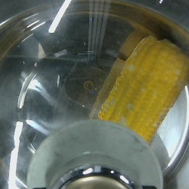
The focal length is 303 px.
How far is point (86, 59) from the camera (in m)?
0.29
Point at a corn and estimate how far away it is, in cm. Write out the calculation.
Position in the image: (148, 94)
Endpoints: (120, 71), (173, 104)
Size in pixels = sqrt((173 - 120)^2 + (104 - 71)^2) = 62 px
Actual size: about 4.9 cm
Depth = focal length * actual size / size in pixels = 303 * 4.9 / 62 = 23.9 cm
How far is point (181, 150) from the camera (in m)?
0.29
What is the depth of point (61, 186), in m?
0.14
